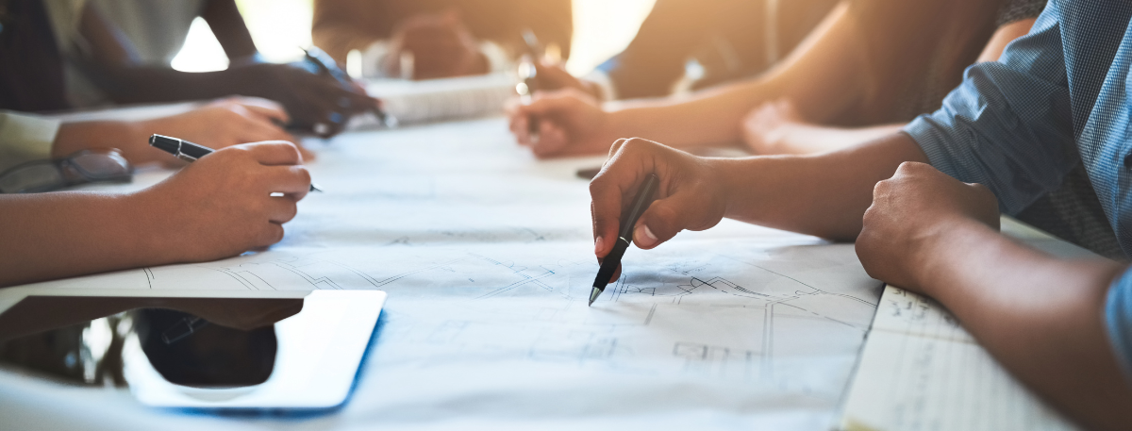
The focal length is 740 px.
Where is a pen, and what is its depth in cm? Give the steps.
Location: (188, 151)
Opposite edges: (149, 140), (319, 189)
Size in pixels = sqrt((319 - 149)^2 + (189 - 140)^2) = 177 px
Actual size ≈ 13.0 cm
Distance from the camera = focal length * actual size / size in pixels = 740 * 13.0 / 177 = 54.4 cm
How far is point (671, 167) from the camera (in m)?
0.496
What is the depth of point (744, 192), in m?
0.529
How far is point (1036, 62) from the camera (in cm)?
51.4
